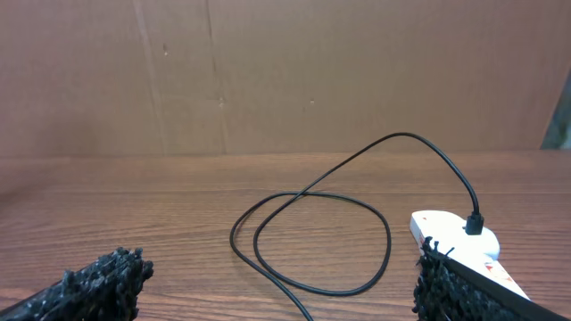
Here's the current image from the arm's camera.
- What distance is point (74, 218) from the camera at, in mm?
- 457 mm.
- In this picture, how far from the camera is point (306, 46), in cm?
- 55.5 cm.
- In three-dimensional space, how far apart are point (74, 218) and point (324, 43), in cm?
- 52.6 cm.
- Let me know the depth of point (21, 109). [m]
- 0.657 m.
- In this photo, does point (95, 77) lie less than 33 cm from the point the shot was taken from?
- No.
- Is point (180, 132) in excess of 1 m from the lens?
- No.
